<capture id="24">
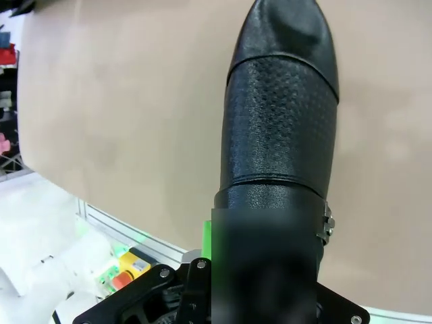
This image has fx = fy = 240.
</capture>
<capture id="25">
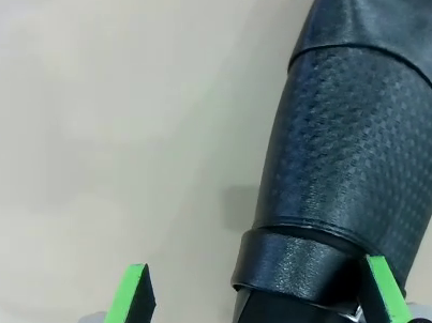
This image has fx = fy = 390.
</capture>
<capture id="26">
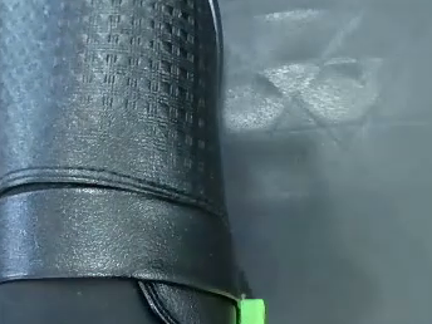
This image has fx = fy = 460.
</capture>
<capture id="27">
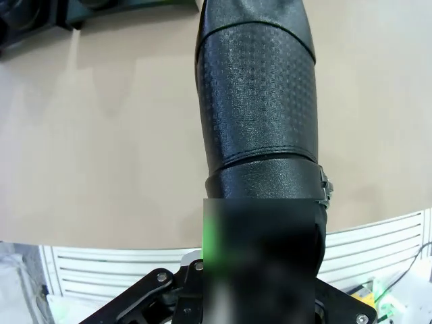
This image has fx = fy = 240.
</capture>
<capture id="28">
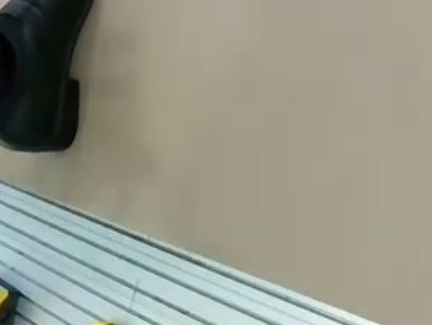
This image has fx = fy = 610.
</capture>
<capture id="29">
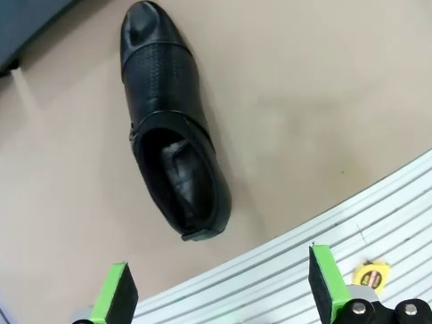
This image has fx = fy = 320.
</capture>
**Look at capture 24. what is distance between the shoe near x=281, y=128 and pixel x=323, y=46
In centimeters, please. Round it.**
7

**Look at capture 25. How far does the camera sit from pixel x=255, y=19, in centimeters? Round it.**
19

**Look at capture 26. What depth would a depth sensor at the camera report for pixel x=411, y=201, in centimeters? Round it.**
23

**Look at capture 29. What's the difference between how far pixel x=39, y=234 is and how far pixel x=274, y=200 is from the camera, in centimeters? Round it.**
6

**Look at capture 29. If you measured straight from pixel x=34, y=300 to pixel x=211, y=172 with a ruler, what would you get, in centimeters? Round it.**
40

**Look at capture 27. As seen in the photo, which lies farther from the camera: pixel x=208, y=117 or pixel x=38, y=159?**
pixel x=38, y=159

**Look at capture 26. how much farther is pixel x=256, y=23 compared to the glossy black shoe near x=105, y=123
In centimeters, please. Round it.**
12

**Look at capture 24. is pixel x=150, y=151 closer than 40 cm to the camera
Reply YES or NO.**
YES

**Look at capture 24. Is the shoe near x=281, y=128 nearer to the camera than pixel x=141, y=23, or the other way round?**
shoe near x=281, y=128

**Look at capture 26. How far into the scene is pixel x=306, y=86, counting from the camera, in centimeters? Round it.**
23

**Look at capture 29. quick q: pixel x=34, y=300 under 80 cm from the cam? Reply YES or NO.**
YES

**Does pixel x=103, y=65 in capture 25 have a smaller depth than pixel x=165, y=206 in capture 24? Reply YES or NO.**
YES

